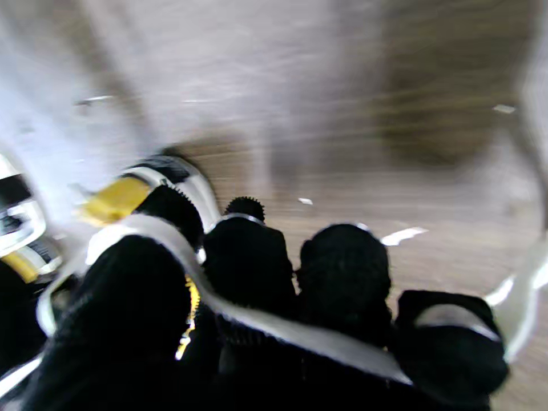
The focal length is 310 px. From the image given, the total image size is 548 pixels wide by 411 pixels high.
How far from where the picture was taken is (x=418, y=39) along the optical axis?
11.8cm

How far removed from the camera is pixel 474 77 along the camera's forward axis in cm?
11.8

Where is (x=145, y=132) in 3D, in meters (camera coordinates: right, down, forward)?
(-0.090, -0.050, 0.221)

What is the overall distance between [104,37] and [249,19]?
10.0 cm

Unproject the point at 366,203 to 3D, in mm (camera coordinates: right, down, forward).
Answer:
(51, -1, 171)

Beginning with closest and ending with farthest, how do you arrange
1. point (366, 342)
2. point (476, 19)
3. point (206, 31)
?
point (366, 342), point (476, 19), point (206, 31)

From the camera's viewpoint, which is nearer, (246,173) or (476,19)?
(476,19)

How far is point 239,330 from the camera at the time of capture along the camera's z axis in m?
0.069

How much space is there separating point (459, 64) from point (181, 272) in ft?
0.398

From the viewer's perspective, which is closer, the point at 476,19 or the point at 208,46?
the point at 476,19

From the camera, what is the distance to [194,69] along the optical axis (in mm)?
172

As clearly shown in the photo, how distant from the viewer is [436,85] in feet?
0.406

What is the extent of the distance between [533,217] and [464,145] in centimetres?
4.6

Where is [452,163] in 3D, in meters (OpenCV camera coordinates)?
(0.079, -0.018, 0.138)

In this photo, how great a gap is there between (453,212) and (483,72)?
0.211ft

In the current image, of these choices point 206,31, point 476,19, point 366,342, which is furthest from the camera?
point 206,31

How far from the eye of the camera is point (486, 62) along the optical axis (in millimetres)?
113

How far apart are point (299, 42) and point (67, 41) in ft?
0.523

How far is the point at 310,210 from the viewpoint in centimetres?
19.2

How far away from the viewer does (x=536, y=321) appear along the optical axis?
159mm

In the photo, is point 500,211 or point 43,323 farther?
point 43,323

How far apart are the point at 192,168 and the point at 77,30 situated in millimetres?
104

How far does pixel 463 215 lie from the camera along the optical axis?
14.9cm
